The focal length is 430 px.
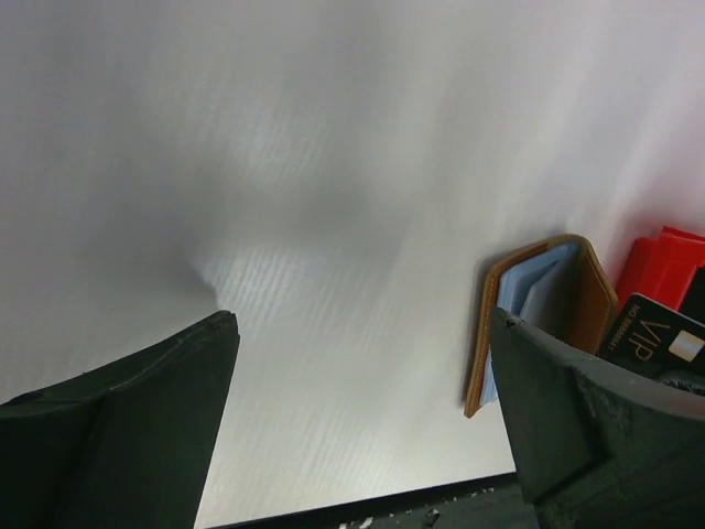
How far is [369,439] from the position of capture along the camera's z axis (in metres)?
0.232

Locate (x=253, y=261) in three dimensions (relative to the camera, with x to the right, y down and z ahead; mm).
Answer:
(-38, -1, 157)

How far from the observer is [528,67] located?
19.4 centimetres

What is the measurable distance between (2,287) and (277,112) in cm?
9.5

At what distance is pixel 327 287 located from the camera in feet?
0.589

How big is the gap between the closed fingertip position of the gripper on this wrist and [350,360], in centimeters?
6.0

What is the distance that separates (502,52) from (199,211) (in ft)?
0.466

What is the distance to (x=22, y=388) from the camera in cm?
13.1

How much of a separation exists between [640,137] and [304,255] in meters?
0.234

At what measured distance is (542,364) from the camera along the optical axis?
0.102m

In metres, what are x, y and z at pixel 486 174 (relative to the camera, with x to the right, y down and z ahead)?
(0.061, -0.043, 0.205)

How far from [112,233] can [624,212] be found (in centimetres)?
30.3

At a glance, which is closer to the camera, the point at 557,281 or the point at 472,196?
the point at 472,196

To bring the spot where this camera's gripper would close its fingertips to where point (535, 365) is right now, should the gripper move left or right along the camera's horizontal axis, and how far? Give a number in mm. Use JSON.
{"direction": "right", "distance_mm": 43}

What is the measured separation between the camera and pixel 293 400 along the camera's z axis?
0.632 ft

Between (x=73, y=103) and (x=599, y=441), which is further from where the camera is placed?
(x=73, y=103)

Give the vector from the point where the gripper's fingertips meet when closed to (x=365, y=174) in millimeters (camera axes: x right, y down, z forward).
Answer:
(2, -55, 20)

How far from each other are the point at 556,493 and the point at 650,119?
26.0 centimetres

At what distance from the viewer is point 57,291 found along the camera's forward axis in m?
0.127

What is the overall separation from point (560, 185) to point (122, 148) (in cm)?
21.6

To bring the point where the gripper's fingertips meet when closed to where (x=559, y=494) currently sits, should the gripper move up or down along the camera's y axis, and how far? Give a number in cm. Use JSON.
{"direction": "down", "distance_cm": 3.1}

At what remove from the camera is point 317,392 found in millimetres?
199

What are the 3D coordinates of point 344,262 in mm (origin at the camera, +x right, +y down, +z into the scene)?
(-6, -1, 180)

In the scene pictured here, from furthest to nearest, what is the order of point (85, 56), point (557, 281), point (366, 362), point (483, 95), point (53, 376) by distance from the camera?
point (557, 281)
point (366, 362)
point (483, 95)
point (53, 376)
point (85, 56)

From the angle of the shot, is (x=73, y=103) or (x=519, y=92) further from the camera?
(x=519, y=92)

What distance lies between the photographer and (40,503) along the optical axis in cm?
6.3

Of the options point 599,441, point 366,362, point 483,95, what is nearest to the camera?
point 599,441
